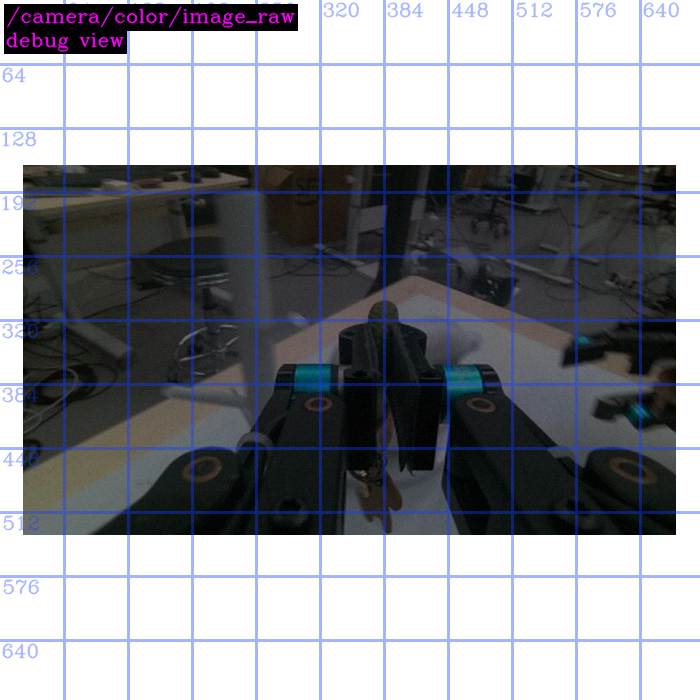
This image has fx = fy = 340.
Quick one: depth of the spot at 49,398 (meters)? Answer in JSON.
{"result_m": 1.20}
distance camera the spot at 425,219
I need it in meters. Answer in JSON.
{"result_m": 3.58}
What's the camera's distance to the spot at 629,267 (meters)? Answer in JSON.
{"result_m": 2.92}
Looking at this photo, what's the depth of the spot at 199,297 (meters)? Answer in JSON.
{"result_m": 1.86}
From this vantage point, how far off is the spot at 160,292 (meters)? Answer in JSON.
{"result_m": 1.87}
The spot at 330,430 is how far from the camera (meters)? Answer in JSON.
{"result_m": 0.07}
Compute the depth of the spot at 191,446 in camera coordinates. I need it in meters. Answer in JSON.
{"result_m": 0.34}
